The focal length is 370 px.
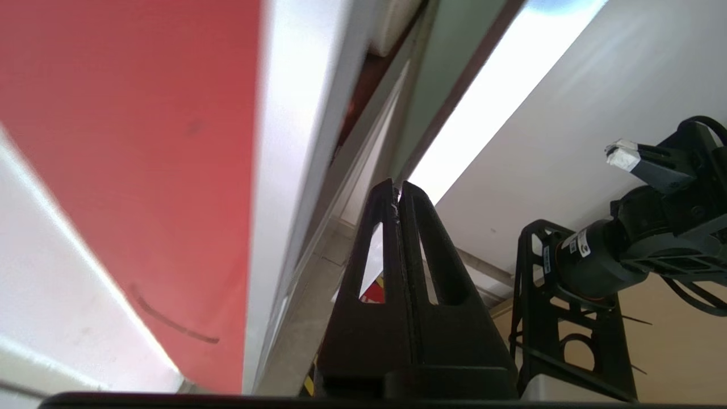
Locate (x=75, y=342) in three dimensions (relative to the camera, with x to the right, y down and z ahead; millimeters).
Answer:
(-303, 140, 384)

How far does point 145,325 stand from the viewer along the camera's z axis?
49.3 centimetres

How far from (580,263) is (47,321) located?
22.23 inches

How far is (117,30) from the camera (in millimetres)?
133

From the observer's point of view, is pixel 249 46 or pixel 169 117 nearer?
pixel 249 46

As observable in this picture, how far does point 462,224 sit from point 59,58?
3.962 feet

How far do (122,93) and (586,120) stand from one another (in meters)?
0.929

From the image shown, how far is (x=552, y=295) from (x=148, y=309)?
1.644 feet

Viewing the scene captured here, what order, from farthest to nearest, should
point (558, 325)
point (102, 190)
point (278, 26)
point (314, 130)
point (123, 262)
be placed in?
1. point (558, 325)
2. point (123, 262)
3. point (102, 190)
4. point (314, 130)
5. point (278, 26)

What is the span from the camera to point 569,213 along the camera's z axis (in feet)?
3.533

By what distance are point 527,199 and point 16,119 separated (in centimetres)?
112.1

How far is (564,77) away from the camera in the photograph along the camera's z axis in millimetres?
782

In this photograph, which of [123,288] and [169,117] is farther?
[123,288]

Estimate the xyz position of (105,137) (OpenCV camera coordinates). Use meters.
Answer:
(-0.133, -0.037, 0.188)

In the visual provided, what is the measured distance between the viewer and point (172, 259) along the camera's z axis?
286 millimetres

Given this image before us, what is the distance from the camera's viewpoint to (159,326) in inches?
18.76

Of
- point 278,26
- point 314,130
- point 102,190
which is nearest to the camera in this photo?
point 278,26

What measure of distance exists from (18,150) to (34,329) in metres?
0.188

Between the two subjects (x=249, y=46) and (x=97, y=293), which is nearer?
(x=249, y=46)

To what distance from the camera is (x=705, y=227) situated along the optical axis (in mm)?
299

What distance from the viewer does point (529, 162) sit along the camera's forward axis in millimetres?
986

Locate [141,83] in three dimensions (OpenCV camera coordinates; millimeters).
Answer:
(-91, -51, 150)

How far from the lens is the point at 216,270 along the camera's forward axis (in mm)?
272
